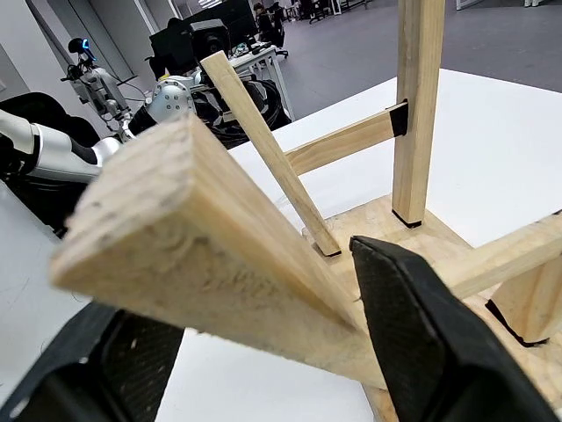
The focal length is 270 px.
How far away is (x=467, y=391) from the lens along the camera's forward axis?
2.71 inches

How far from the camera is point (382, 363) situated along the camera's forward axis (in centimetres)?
8.2

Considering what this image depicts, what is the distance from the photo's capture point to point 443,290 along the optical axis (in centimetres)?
6.6
